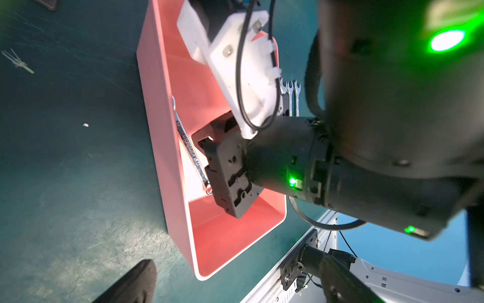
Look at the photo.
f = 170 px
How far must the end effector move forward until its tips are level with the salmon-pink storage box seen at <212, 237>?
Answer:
Approx. 9.0 cm.
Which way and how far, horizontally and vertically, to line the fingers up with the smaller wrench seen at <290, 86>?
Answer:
Right by 11.4 cm, then up by 4.8 cm.
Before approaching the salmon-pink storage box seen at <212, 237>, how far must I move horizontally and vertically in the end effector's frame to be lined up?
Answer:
Left by 3.5 cm, then down by 9.8 cm.
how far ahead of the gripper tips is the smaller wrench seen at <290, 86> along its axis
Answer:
Approx. 34.8 cm.
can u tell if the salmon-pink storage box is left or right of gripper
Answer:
Left.
